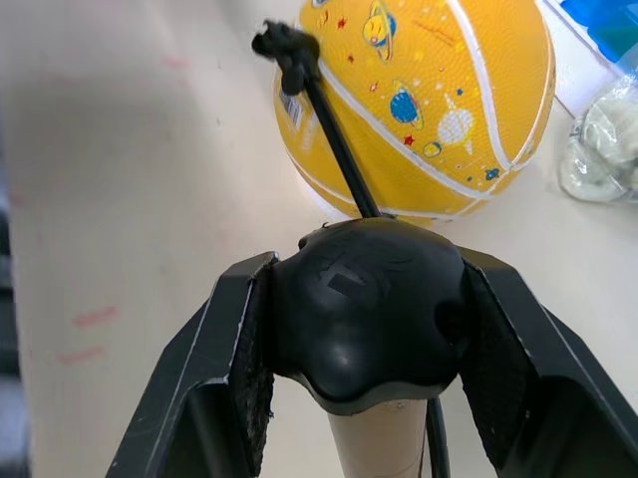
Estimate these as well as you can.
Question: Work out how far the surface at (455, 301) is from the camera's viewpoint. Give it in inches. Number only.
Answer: 2.9

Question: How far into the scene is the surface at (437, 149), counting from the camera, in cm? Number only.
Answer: 19.7

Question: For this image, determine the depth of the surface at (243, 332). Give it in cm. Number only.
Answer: 6.6

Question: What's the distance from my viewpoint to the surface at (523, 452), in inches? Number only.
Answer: 2.5

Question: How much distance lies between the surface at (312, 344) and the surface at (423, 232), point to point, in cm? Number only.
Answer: 3.5

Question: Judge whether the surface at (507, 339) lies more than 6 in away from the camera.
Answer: no

